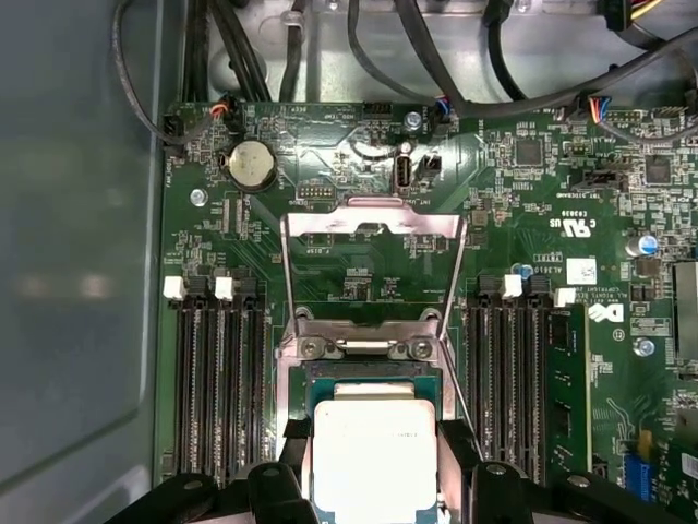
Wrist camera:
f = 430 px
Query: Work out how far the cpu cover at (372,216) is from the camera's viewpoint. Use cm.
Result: approx. 14.0 centimeters
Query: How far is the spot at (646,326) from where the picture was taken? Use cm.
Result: approx. 18.6 centimeters
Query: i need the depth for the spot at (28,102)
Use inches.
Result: approx. 4.5 inches
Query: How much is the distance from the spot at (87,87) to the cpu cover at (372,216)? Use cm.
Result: approx. 10.3 centimeters
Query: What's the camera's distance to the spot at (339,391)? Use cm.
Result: approx. 14.9 centimeters
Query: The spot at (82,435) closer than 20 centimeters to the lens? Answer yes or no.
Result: yes
